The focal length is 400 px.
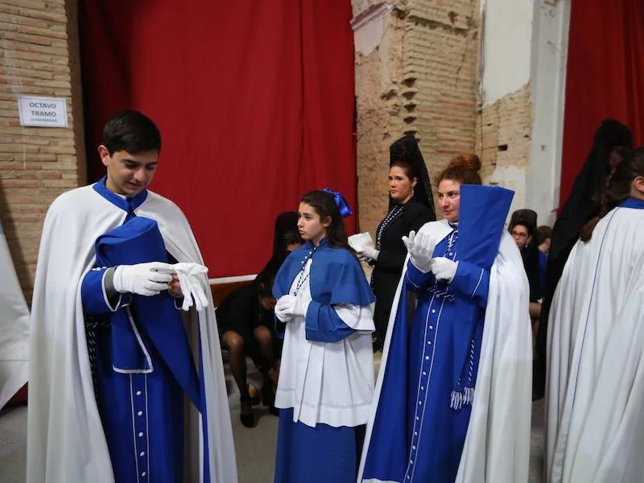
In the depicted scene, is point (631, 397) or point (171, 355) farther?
point (631, 397)

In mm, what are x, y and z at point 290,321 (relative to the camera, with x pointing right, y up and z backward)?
(-176, -443, -2229)

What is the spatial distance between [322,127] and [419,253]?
3.53 m

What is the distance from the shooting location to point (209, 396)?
1719 mm

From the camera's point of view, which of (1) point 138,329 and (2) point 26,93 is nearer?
(1) point 138,329

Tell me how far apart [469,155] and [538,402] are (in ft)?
7.84

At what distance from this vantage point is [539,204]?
5228mm

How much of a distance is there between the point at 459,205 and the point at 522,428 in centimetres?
109

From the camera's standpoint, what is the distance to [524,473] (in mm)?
1916

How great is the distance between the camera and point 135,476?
1590mm

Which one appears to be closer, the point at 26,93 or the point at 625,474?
the point at 625,474

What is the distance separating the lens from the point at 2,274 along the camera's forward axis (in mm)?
3187

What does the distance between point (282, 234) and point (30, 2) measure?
274cm

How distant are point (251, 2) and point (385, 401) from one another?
4.37 metres

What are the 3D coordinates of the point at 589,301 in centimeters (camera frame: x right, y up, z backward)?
(145, -32, -219)

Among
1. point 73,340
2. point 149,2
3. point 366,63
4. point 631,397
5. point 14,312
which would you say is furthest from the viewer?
point 366,63

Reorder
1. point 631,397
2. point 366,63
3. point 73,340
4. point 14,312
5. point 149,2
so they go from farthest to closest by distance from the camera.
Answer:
1. point 366,63
2. point 149,2
3. point 14,312
4. point 631,397
5. point 73,340

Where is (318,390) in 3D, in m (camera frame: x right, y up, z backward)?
(-0.02, -0.76, -2.07)

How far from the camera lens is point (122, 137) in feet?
5.01

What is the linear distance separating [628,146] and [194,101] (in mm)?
3824

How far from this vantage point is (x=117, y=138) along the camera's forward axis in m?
1.54

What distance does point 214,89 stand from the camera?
14.3 ft

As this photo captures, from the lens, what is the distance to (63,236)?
1537 mm
